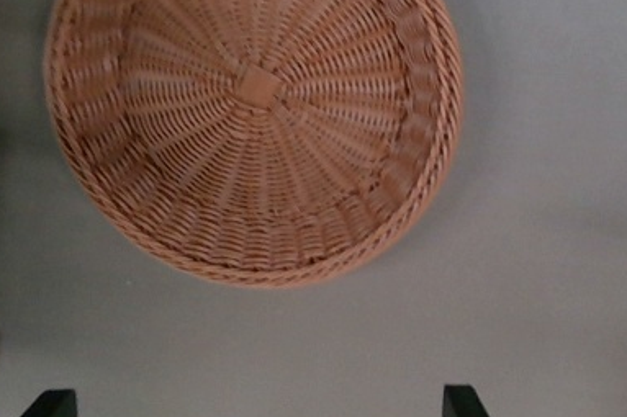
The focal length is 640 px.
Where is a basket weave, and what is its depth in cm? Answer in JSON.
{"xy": [252, 69], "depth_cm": 47.9}
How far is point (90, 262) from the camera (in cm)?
55.2
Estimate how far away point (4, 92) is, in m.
0.51
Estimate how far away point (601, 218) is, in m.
0.51
